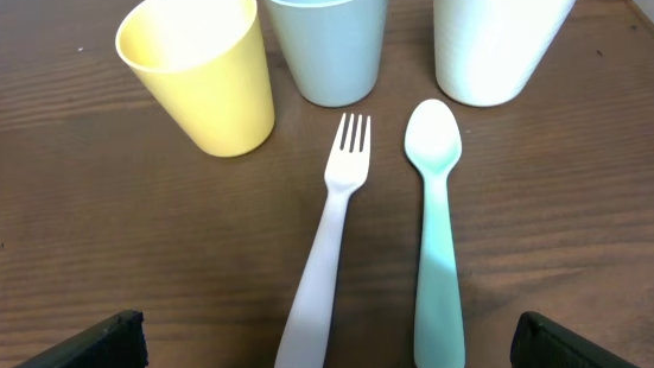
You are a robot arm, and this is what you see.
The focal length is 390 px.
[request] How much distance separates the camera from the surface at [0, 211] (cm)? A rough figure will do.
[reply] 25 cm
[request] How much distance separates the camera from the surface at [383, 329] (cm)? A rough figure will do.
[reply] 18 cm
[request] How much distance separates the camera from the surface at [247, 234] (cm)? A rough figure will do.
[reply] 22 cm
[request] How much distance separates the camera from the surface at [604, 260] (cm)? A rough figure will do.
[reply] 19 cm
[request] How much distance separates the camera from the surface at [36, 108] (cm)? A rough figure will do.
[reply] 31 cm
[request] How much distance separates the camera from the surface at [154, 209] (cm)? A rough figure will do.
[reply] 24 cm
